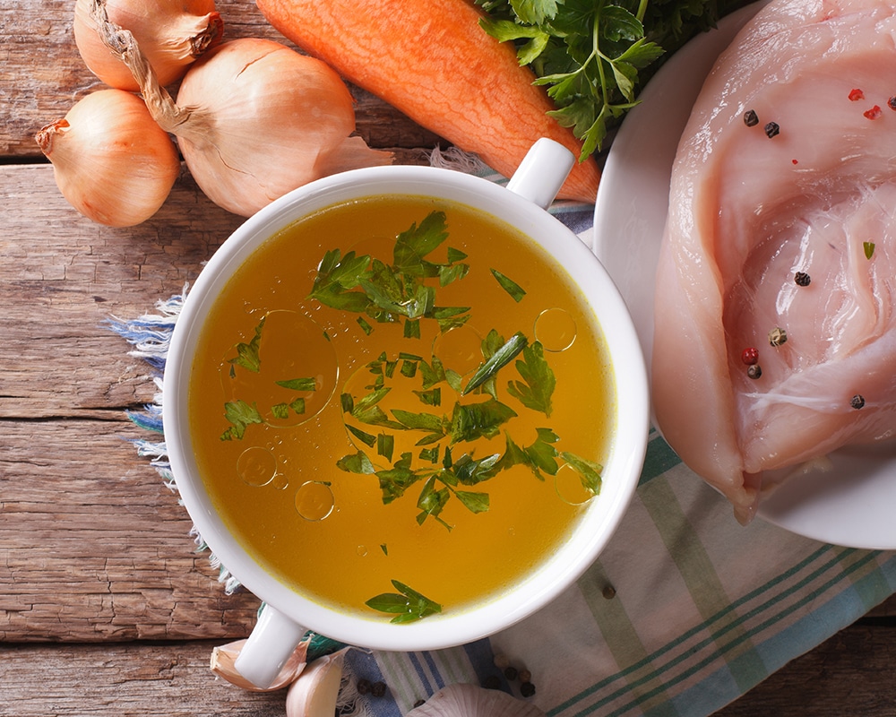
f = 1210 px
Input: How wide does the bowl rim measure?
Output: Around 11.3 cm
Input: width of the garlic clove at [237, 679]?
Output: Around 1.5 cm
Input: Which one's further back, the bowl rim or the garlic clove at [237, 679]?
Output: The garlic clove
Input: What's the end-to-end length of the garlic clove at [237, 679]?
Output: Around 2.6 cm
